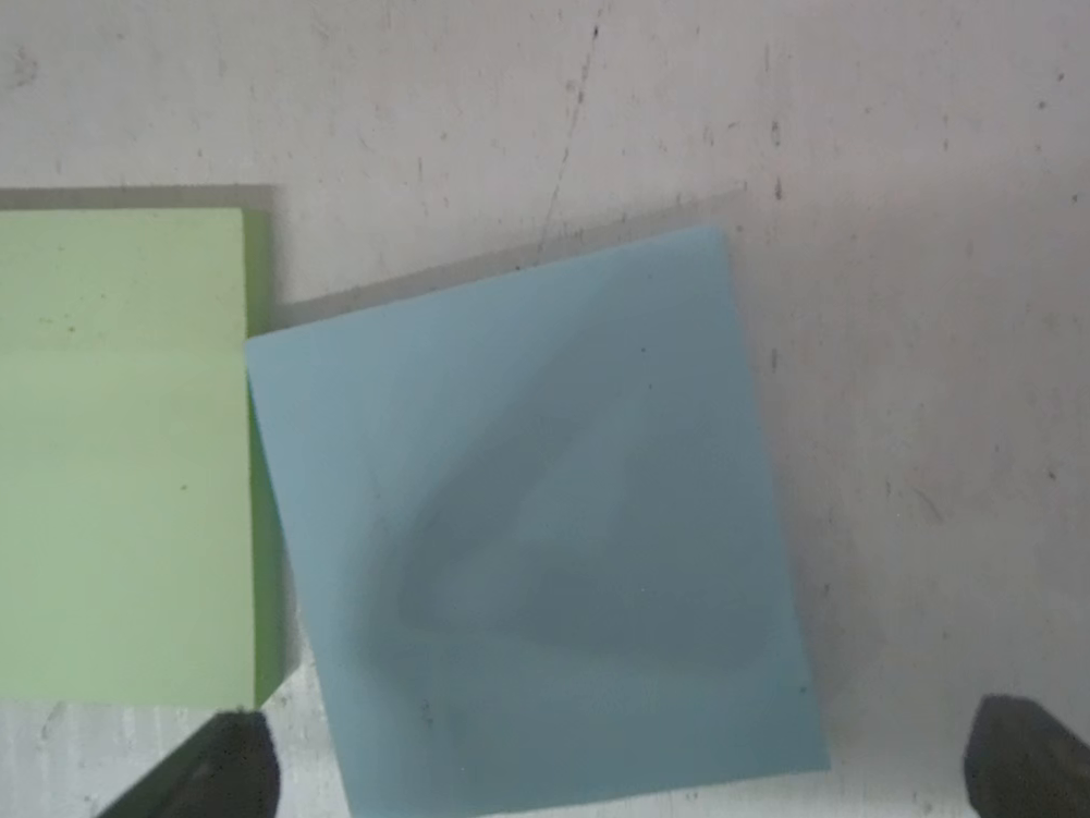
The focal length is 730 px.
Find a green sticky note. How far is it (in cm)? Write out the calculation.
Location: (51, 534)
Edges: (39, 211), (48, 698)
Span in the image = sqrt((48 - 39)^2 + (698 - 211)^2) = 487 px
Physical span: about 7.7 cm
Depth = focal length * physical span / span in the image = 730 * 7.7 / 487 = 11.5 cm
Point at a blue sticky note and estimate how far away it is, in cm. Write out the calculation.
Location: (515, 452)
Edges: (481, 282), (586, 801)
Span in the image = sqrt((586 - 481)^2 + (801 - 282)^2) = 530 px
Physical span: about 7.6 cm
Depth = focal length * physical span / span in the image = 730 * 7.6 / 530 = 10.5 cm
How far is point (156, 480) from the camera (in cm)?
12.2
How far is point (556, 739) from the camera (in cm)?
11.3
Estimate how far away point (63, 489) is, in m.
0.123
